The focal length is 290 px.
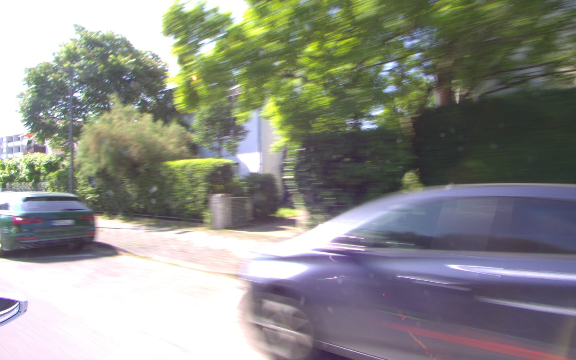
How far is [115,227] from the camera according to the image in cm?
1055

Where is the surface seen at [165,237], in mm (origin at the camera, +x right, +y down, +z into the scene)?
(-3564, 1442, 8535)

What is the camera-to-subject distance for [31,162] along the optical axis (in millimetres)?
20324

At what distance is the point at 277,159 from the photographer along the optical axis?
18.6 metres

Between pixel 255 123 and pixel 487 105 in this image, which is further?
pixel 255 123

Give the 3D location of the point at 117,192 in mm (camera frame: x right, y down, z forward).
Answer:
(-7712, 297, 13260)

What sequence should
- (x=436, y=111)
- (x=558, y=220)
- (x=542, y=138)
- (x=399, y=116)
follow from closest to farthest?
(x=558, y=220) < (x=542, y=138) < (x=436, y=111) < (x=399, y=116)

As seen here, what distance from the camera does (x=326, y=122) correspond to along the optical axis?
7.83 m

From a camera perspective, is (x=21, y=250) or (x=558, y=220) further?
(x=21, y=250)

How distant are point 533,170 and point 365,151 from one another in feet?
9.97

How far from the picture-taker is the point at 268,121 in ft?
58.3

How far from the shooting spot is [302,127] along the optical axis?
7.42 meters

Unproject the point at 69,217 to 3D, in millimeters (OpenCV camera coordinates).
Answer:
(-5198, 736, 6999)

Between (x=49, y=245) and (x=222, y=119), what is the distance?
7.29 meters

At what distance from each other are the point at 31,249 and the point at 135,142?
5.15 m

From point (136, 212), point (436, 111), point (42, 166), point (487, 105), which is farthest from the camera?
point (42, 166)

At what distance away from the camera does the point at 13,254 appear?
6512 mm

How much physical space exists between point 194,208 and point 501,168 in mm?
8830

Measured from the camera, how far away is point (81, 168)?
51.2 ft

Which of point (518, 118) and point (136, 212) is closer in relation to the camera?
point (518, 118)

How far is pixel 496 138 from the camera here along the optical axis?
5.63m

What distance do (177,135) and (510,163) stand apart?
1306 centimetres

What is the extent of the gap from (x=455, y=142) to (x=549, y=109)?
1522mm
